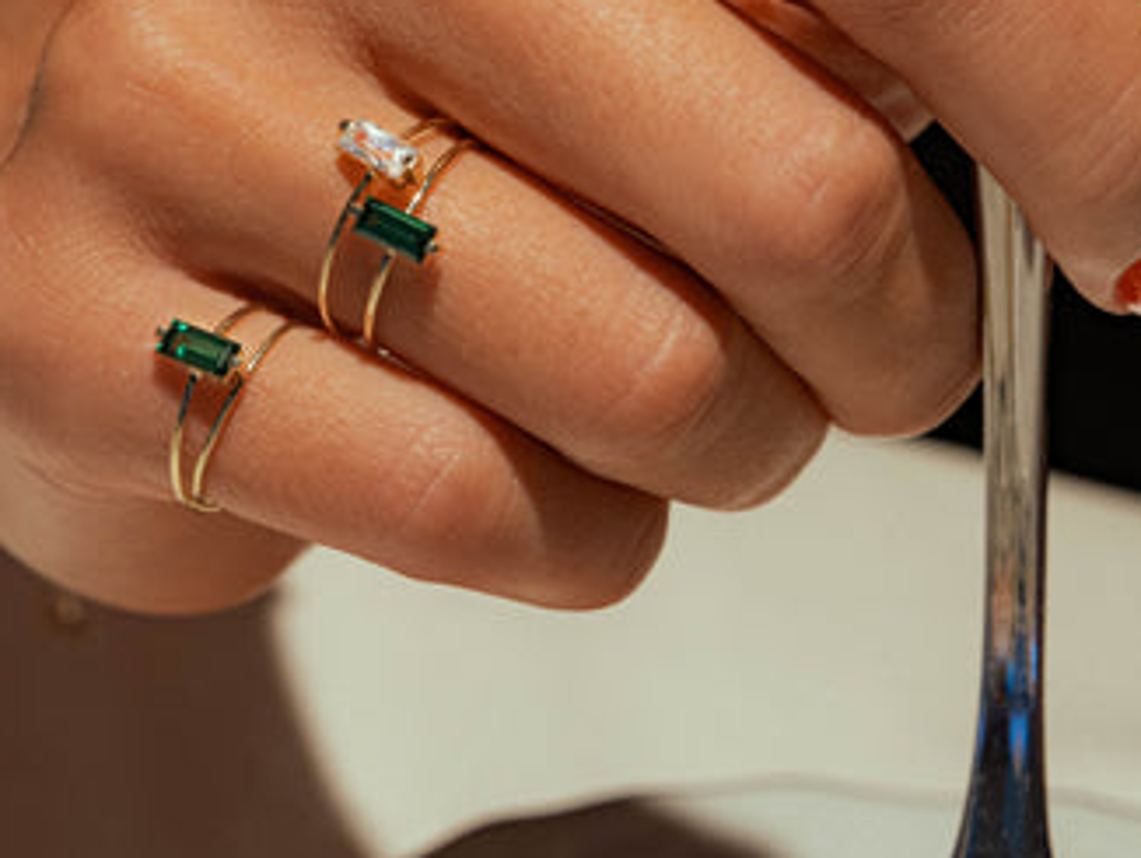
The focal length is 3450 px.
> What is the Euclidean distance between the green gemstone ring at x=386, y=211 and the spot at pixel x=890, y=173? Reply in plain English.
My estimate is 1.5 inches.
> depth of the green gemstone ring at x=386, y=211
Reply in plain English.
About 10.2 inches.
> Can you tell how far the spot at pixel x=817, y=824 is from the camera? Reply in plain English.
I'd estimate 14.2 inches.
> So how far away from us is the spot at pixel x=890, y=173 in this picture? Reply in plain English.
The spot at pixel x=890, y=173 sits about 9.9 inches away.
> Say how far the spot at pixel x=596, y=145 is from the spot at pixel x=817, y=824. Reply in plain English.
My estimate is 4.7 inches.
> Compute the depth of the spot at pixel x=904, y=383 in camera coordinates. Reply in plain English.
Somewhere near 10.5 inches.
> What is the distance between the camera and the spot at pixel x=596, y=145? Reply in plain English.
10.0 inches or so.
